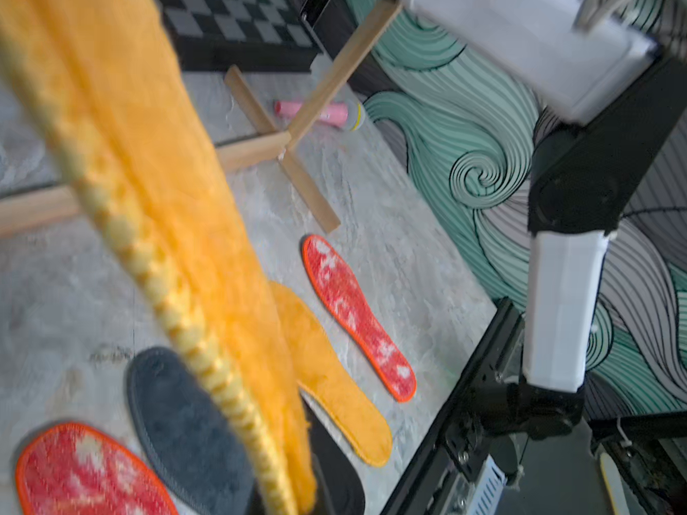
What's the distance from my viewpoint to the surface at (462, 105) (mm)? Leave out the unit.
732
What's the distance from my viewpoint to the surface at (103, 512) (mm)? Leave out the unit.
216
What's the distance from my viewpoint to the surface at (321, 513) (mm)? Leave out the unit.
69
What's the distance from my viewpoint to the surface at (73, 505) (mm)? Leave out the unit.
206
